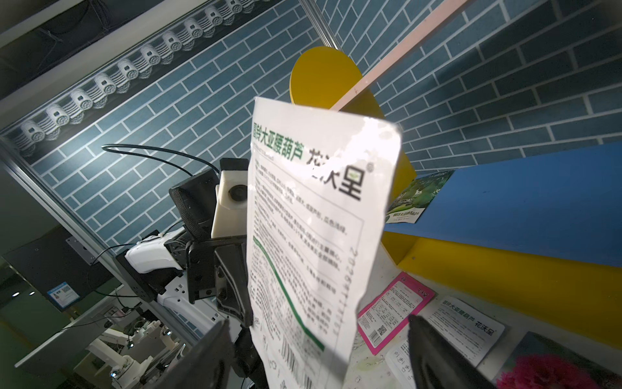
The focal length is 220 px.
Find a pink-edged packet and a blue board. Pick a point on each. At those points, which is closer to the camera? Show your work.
Pink-edged packet: pixel (405, 297), depth: about 49.6 cm
Blue board: pixel (543, 204), depth: about 29.3 cm
Comparison: 29.3 < 49.6
Answer: blue board
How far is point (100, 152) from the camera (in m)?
0.669
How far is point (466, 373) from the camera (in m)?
0.060
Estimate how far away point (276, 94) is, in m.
0.790
